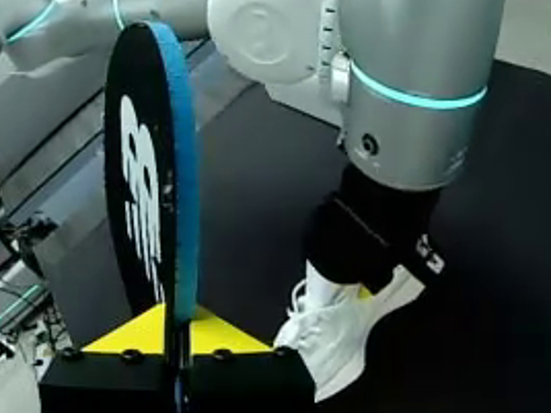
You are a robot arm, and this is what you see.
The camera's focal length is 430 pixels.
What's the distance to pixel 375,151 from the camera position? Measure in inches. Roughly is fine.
Roughly 11 inches.
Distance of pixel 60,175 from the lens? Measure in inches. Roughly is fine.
Depth: 48 inches.
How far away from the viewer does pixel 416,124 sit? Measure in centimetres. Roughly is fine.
Approximately 26 centimetres.
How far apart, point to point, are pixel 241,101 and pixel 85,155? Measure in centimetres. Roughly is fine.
Roughly 55 centimetres.
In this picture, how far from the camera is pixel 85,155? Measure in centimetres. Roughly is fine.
Somewhere near 123 centimetres.
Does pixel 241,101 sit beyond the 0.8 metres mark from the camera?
Yes.
